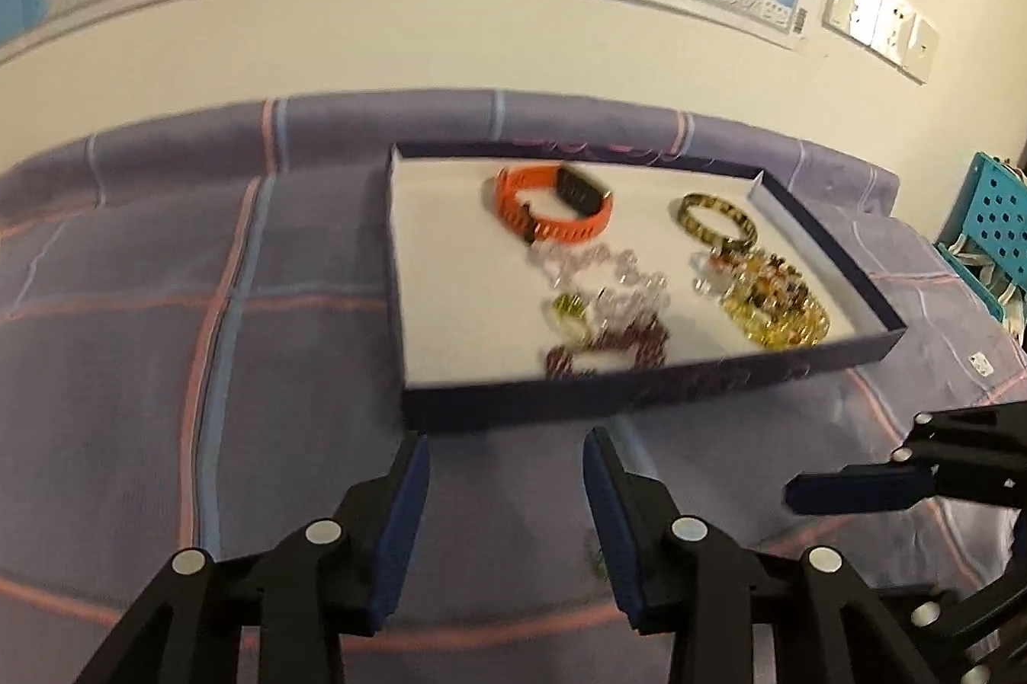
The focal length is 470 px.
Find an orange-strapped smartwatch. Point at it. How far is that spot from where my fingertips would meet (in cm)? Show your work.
Where the fingertips would meet: at (503, 446), depth: about 13.1 cm
Orange-strapped smartwatch: at (574, 188), depth: about 28.0 cm
Forward = object depth - fingertip depth = 28.0 - 13.1 = 14.9 cm
Right of the fingertips: about 4.4 cm
Down from the fingertips: about -11.9 cm
Distance = sqrt(forward^2 + right^2 + down^2) = sqrt(14.9^2 + 4.4^2 + (-11.9)^2) = 19.6 cm
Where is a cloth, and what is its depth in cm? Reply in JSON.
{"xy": [167, 366], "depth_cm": 16.3}
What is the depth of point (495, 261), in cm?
24.0
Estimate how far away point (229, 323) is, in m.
0.188
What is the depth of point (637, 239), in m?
0.274
